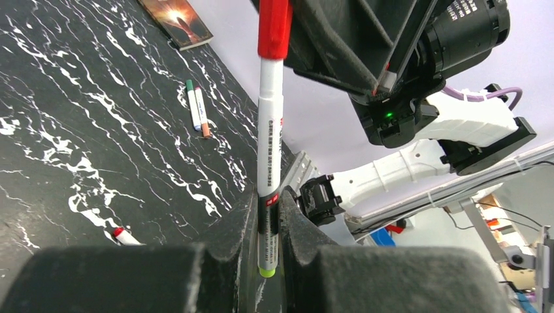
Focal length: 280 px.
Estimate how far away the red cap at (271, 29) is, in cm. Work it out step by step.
Real size ≈ 1.1 cm
Opposite edges: (258, 29), (290, 30)
Size in pixels = √((290 - 258)² + (30 - 29)²) = 32 px
Depth = focal length · real size / size in pixels = 280 · 1.1 / 32 = 9.6 cm
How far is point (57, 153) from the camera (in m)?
0.335
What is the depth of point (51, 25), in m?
0.412
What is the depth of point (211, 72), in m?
0.691
